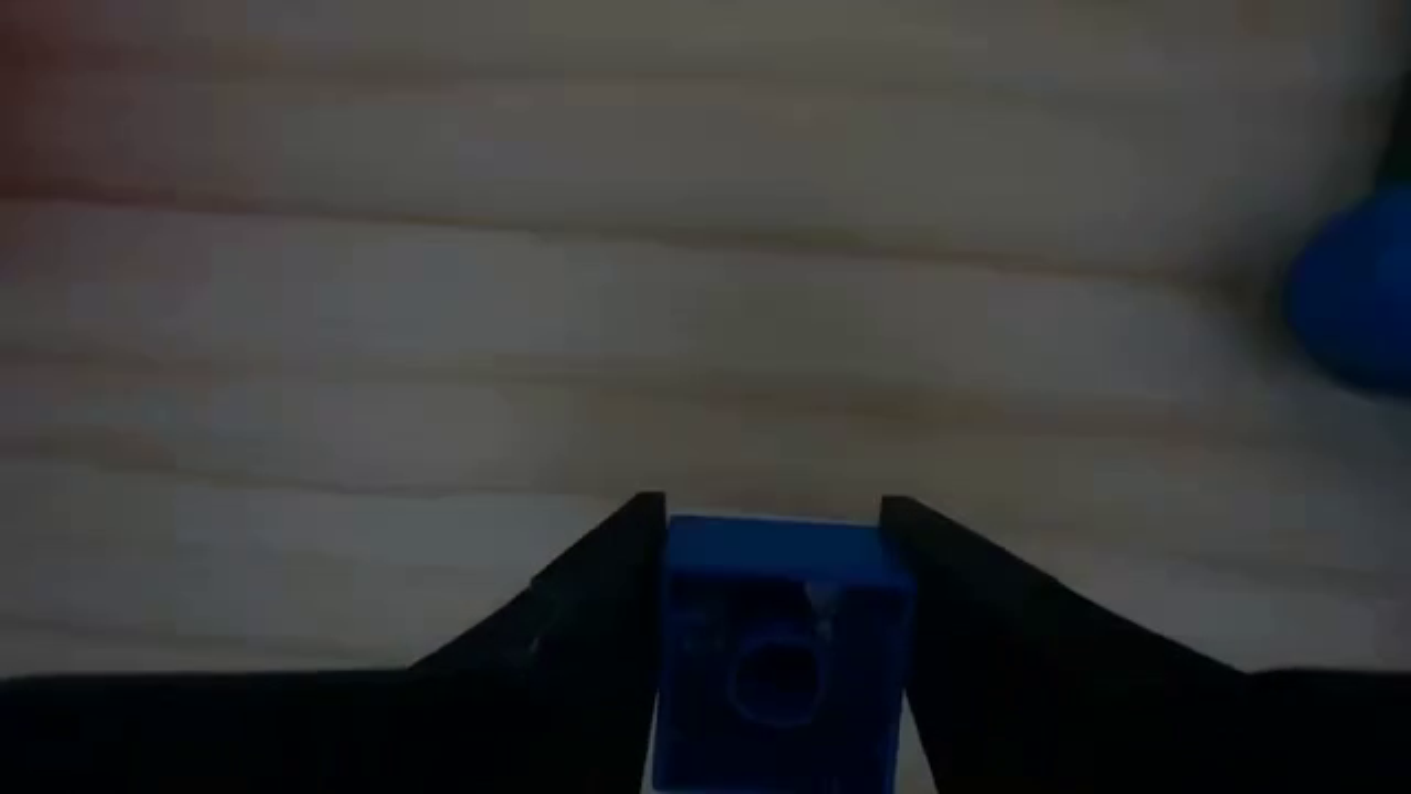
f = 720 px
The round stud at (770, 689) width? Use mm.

11mm

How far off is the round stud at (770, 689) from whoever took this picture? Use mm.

83mm

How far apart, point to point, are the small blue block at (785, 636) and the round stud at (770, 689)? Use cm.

0.8cm

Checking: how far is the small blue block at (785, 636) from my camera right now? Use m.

0.080m

